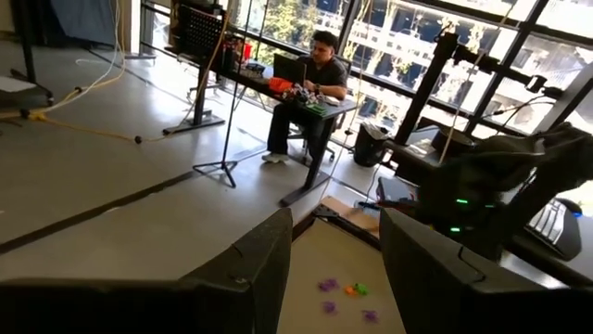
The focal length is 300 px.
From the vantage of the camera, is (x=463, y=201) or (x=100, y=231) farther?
(x=100, y=231)

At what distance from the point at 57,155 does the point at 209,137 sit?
1.18 meters

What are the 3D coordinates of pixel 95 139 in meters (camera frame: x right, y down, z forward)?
(-1.608, -0.240, 2.351)

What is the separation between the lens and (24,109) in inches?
95.27

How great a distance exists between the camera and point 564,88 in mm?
826

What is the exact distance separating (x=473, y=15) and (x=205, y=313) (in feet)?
11.15

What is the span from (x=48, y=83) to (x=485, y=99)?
4.26 metres

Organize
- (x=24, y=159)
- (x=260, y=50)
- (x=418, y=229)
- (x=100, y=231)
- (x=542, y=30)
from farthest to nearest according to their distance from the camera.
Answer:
(x=260, y=50)
(x=542, y=30)
(x=24, y=159)
(x=100, y=231)
(x=418, y=229)

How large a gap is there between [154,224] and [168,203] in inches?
8.16

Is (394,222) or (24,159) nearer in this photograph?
(394,222)

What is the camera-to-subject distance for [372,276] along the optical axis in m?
0.67

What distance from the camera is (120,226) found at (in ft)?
5.52

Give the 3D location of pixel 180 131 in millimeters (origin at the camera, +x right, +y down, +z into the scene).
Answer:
(-1130, -367, 2841)

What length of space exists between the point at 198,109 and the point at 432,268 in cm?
310.1

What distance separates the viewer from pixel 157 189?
2038mm

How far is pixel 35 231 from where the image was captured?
4.951 feet

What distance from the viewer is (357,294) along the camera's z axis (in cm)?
61.4

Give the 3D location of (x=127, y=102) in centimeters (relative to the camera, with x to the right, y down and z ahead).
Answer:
(-177.0, -69.4, 306.7)

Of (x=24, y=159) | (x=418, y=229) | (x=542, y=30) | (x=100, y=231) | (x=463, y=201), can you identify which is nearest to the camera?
(x=418, y=229)

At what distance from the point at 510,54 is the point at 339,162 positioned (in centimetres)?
188.0

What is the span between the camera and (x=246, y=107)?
382.7 cm

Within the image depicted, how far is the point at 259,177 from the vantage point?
2.53 meters

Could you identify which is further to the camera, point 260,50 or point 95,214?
point 260,50
